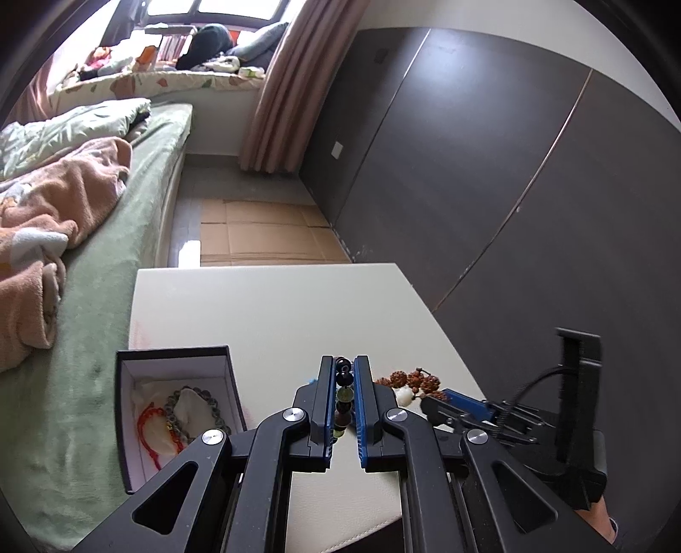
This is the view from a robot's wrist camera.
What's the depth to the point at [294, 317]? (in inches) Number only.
12.9
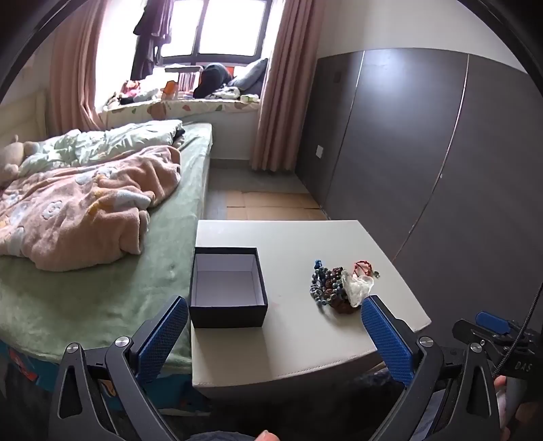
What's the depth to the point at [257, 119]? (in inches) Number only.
64.5
